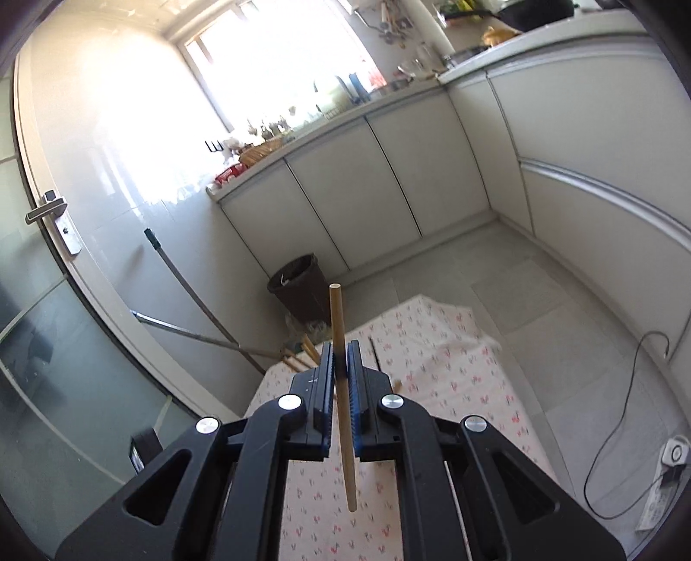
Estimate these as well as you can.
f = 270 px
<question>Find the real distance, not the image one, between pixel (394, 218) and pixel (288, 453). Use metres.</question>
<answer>1.233 metres</answer>
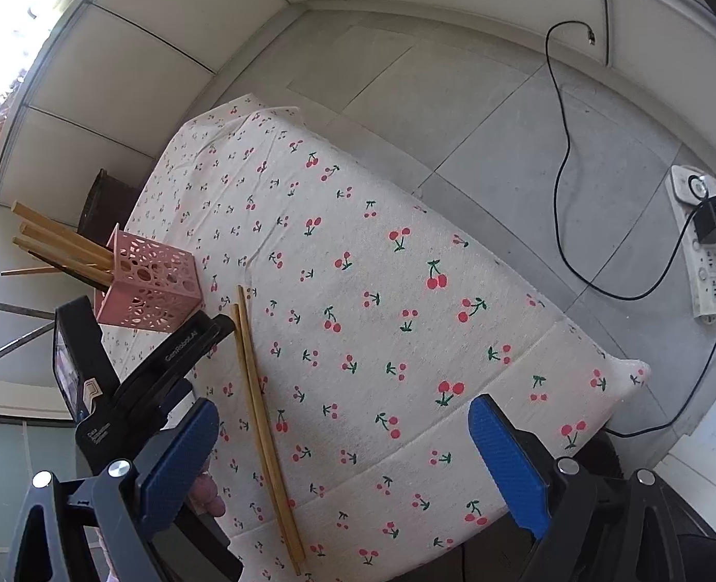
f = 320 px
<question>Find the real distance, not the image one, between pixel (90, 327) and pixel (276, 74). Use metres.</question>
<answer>0.999 metres</answer>
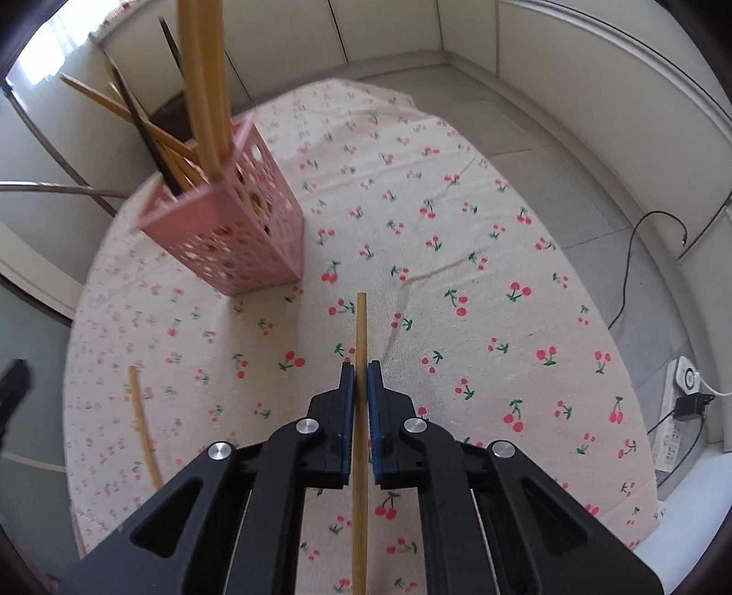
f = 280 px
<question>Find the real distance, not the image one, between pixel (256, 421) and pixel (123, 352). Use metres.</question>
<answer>0.192 metres</answer>
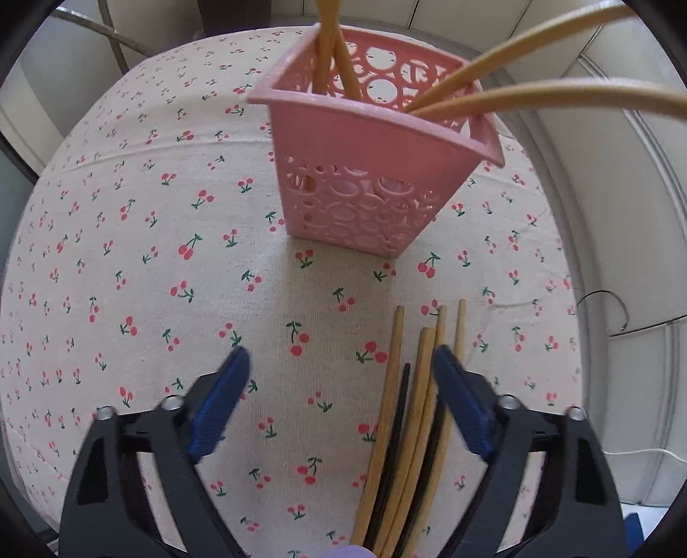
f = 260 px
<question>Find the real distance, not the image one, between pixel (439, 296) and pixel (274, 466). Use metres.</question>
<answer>0.140 metres</answer>
